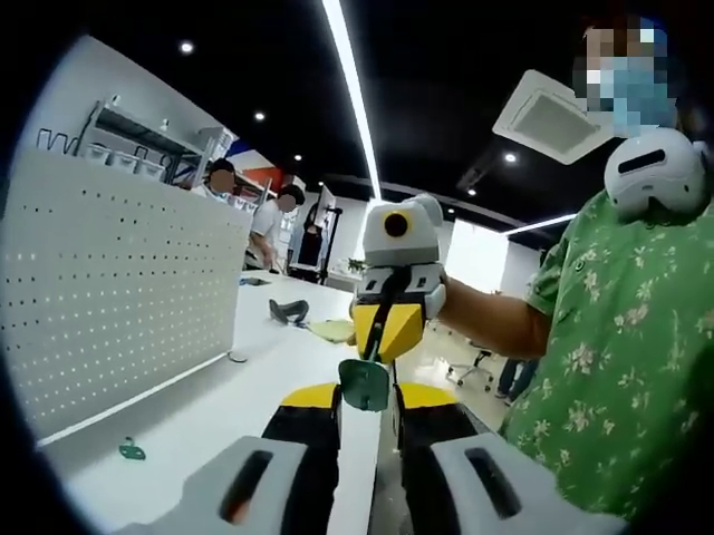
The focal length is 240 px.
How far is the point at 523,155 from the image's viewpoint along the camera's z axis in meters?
2.447

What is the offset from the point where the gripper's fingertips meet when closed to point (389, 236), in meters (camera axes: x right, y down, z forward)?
(0.029, -0.086, 0.106)

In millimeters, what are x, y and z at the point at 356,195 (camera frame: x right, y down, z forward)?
(-182, -2021, 5942)

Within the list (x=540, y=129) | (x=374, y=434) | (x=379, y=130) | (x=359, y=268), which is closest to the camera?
(x=374, y=434)

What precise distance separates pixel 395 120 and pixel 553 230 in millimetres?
4463

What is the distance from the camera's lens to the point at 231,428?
0.947 ft

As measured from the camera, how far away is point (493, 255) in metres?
5.175

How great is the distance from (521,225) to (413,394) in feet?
19.433

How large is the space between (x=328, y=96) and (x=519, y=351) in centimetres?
328.7

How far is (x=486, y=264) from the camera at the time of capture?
515.8cm

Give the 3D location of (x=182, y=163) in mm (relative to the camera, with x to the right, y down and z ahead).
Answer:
(-2287, -1386, 2078)

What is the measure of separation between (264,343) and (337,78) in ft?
9.282

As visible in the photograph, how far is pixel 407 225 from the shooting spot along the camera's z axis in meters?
0.224

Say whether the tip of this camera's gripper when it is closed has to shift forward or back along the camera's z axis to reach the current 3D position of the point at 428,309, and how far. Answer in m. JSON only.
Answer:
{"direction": "forward", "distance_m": 0.052}

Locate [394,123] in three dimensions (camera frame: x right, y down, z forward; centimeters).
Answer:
(43.3, -209.3, 279.9)

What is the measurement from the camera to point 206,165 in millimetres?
2137

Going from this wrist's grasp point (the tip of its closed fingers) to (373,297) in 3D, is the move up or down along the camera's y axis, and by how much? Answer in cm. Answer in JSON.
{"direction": "up", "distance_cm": 3.1}

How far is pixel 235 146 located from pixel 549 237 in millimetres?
6959

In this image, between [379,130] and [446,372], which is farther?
[379,130]

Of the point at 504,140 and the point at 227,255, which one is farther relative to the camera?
the point at 504,140

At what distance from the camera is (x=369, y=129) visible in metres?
2.484

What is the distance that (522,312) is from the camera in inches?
12.29

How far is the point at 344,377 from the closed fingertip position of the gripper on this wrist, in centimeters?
1.1

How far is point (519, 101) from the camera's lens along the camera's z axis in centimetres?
111.0

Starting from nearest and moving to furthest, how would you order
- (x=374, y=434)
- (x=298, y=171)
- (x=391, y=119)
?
(x=374, y=434), (x=391, y=119), (x=298, y=171)

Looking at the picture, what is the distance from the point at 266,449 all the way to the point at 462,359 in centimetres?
356.5

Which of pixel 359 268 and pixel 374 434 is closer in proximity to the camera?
pixel 374 434
